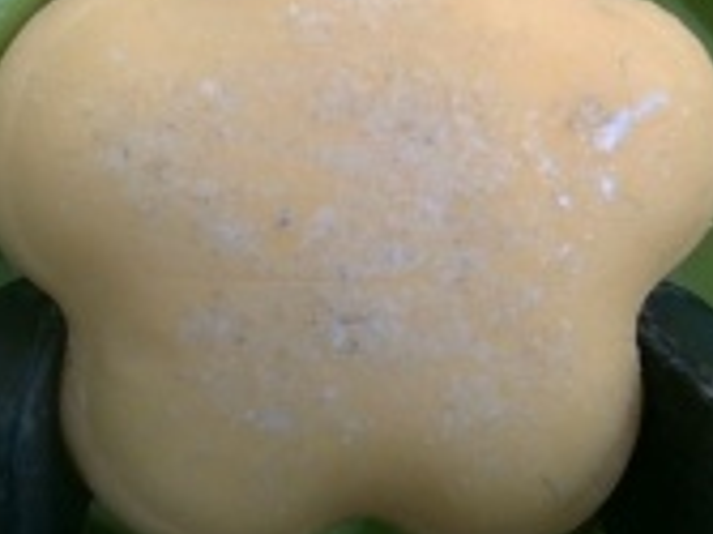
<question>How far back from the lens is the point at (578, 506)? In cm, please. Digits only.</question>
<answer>7.9</answer>
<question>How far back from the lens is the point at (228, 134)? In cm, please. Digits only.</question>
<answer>6.7</answer>
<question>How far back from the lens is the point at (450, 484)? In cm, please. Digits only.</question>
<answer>7.5</answer>
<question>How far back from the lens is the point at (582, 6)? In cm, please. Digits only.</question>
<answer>7.6</answer>
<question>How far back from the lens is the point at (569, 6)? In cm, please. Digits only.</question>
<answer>7.6</answer>
